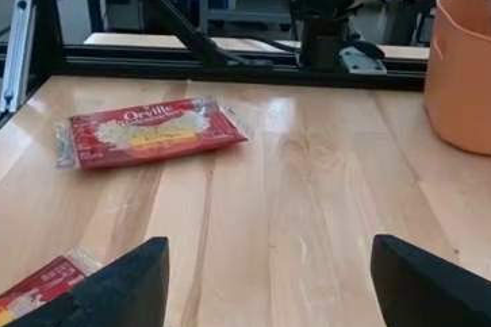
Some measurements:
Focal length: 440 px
**Question:** Is nudging the snack wrapper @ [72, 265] to the right in the camera frame the way to close the gap between it and the gripper?
A) no
B) yes
**Answer:** B)

**Question:** Where should a robot be, left or right of the snack wrapper, to push it away from the side edge of the picture it's nearest?
A) left
B) right
**Answer:** A)

